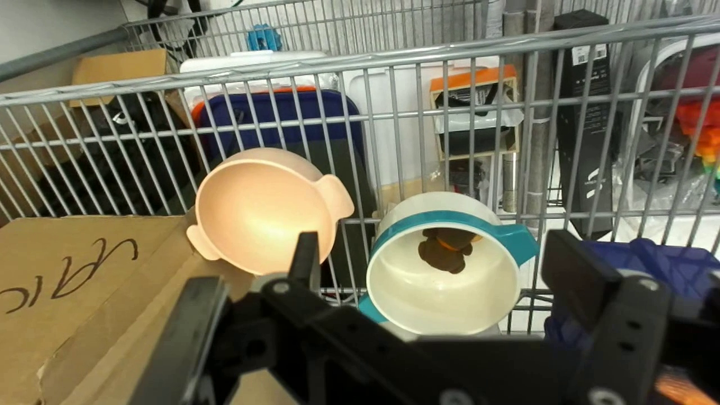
**ok so point (507, 248) and point (591, 137), which one is further away from the camera in this shot**
Point (591, 137).

**Point (676, 274) nearer to the lens than point (167, 349)? True or false?**
False.

**Point (159, 311) from point (167, 349), distance?**
~268mm.

**Is point (419, 210) less than 200mm away from where the picture was taken? True or false?**
False.

**Estimate the distance from the camera to point (159, 311).**
~323mm.

**Depth of point (23, 287) from the viewer?**
~341mm.

**Measure point (676, 274) to point (419, 210), straight line.**
~193mm.

